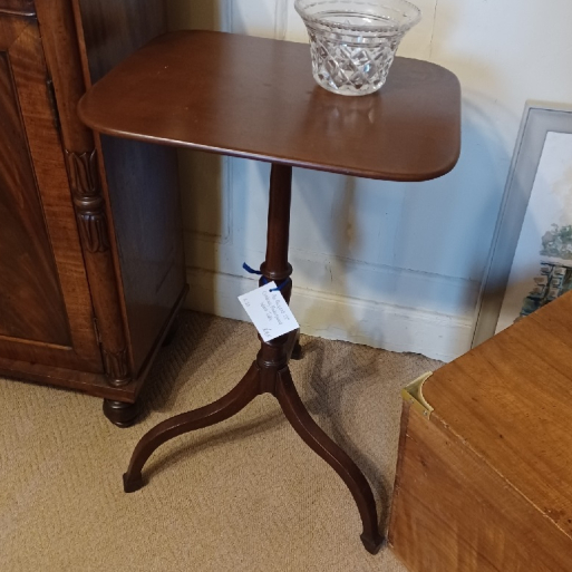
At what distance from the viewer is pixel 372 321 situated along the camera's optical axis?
5.09 ft

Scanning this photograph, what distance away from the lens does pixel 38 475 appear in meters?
1.27

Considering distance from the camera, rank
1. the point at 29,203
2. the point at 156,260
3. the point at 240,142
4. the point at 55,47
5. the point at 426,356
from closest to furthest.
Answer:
1. the point at 240,142
2. the point at 55,47
3. the point at 29,203
4. the point at 156,260
5. the point at 426,356

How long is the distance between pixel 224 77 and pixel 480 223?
684mm

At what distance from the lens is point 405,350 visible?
158 cm

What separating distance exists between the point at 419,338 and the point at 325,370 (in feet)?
0.79

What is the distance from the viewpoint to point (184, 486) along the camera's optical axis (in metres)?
1.26

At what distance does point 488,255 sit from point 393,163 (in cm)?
73

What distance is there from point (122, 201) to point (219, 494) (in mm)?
585

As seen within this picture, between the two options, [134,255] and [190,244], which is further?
[190,244]

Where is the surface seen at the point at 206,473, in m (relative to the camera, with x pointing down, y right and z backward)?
(0.37, -0.16, -1.29)

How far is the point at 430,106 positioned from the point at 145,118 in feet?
1.27

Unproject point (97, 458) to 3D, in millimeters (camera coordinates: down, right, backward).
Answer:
(346, -377, -1303)

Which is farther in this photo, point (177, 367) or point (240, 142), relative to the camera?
point (177, 367)

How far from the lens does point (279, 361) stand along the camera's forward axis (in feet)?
3.80

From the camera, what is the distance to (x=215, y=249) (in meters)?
1.54

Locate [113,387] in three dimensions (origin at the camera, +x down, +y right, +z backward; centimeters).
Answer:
(20, -34, -129)

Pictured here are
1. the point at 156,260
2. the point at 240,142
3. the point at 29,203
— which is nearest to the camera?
the point at 240,142

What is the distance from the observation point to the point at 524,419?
2.60ft

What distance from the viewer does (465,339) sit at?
151 centimetres

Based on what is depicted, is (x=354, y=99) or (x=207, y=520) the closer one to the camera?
(x=354, y=99)

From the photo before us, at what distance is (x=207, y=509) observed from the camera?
1.23 meters

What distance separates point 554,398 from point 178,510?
0.73 m
